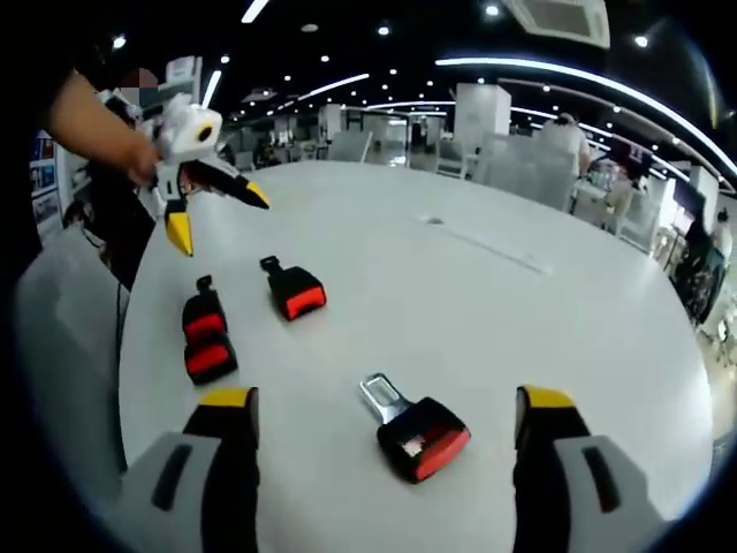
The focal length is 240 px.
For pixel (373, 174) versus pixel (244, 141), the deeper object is pixel (244, 141).
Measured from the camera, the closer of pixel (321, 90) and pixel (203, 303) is pixel (203, 303).
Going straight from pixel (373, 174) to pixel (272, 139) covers 6.3 m.
